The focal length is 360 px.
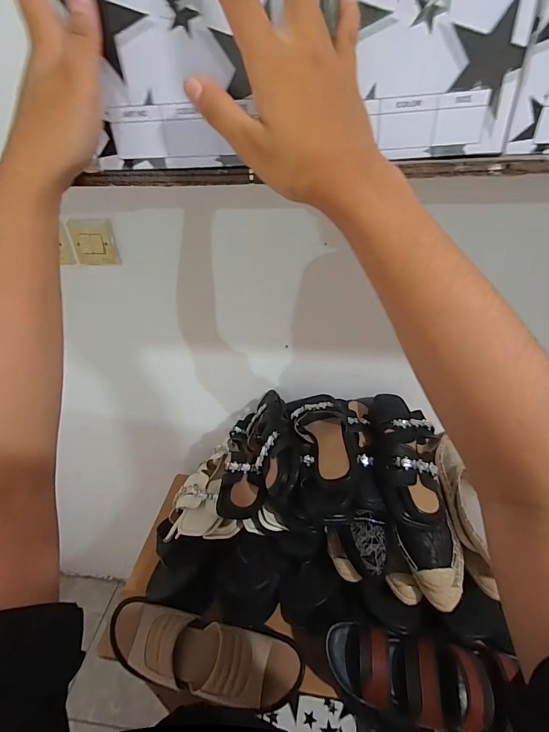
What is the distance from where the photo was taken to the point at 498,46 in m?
0.229

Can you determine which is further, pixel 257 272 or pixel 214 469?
pixel 214 469

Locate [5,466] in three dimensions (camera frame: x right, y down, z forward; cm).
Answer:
(-16.9, 6.3, 22.6)

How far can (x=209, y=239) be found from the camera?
0.625 m

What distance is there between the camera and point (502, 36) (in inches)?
8.92

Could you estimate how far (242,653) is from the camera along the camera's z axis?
57.4 cm

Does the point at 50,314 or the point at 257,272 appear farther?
the point at 257,272

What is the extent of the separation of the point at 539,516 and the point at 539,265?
120.7 centimetres

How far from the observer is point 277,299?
675 mm

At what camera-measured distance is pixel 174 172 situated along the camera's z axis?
0.263 meters

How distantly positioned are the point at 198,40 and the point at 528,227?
1.183m

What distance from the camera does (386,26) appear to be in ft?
0.750

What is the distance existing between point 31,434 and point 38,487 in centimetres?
3.8

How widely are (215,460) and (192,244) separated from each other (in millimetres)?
451

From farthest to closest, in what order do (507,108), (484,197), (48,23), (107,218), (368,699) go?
(484,197)
(107,218)
(368,699)
(507,108)
(48,23)

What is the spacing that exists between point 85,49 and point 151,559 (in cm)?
83.1

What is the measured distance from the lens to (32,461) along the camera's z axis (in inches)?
9.48

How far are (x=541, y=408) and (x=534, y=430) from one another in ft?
0.040

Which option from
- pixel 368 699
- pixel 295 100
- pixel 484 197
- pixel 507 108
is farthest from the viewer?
pixel 484 197

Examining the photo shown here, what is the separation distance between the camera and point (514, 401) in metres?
0.186

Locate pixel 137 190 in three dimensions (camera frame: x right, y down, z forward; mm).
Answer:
(-219, -281, 576)

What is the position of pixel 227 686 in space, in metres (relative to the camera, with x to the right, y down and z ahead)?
(-0.073, 0.495, 0.555)

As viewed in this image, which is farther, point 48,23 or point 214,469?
point 214,469
